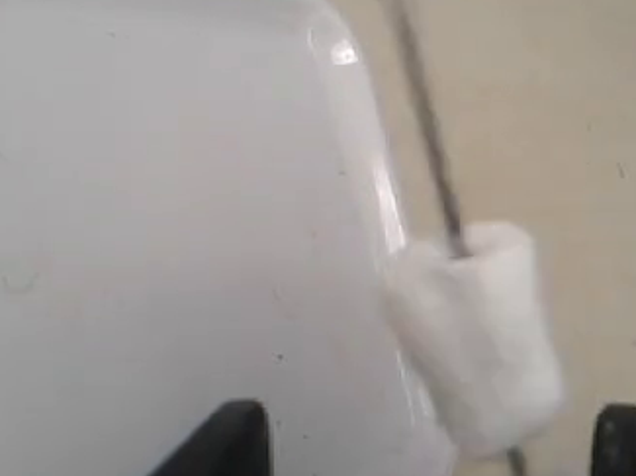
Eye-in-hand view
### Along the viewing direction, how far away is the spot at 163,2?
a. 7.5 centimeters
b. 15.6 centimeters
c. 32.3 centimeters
c. 32.3 centimeters

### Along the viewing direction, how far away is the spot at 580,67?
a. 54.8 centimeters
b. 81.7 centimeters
a. 54.8 centimeters

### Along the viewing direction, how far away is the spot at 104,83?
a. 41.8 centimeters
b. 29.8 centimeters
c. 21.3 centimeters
b. 29.8 centimeters

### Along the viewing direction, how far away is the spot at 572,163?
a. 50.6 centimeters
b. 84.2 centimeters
a. 50.6 centimeters

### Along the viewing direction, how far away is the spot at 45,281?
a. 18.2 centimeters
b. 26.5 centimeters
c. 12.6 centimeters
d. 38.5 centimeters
b. 26.5 centimeters

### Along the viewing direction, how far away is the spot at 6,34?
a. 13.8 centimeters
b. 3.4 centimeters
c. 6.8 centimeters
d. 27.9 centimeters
d. 27.9 centimeters

